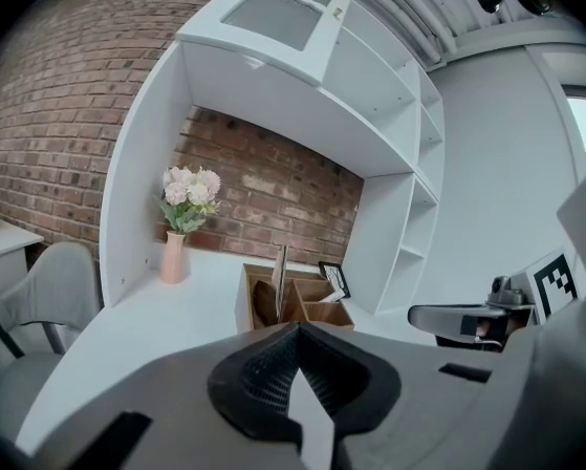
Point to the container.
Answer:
(243, 301)

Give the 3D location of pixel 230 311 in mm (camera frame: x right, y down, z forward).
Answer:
(-143, 170, 321)

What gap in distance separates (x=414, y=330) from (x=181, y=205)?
0.775 meters

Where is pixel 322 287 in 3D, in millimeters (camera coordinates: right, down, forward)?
(68, 122, 348)

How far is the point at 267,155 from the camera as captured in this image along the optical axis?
55.3cm

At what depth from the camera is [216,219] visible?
1.705ft

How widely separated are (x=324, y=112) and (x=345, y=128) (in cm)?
7.4

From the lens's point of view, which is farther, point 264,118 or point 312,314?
point 264,118

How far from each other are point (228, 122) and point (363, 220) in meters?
0.632

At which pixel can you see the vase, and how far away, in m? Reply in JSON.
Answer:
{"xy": [173, 256], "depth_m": 0.341}

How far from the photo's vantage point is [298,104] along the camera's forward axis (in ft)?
1.075

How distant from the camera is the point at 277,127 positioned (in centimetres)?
45.2

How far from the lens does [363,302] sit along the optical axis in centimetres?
52.4

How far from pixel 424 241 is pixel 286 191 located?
0.647 meters

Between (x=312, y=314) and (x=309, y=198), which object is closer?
(x=312, y=314)

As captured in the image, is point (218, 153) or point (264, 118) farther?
point (218, 153)

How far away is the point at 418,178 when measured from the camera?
0.461 metres

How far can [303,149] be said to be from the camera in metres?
0.602

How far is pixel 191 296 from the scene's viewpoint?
325mm
